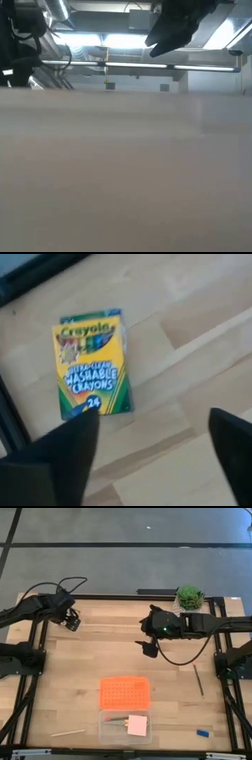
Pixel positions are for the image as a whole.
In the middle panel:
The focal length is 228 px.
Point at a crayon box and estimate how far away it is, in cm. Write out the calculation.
Pixel: (90, 363)
Opposite edges: (56, 367), (126, 360)
Apparent size = √((126 − 56)² + (367 − 360)²) = 70 px
Actual size ≈ 7.1 cm
Distance = focal length × actual size / apparent size = 228 × 7.1 / 70 = 23.1 cm
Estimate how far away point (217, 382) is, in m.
0.246
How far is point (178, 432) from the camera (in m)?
0.245
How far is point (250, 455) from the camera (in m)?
0.074
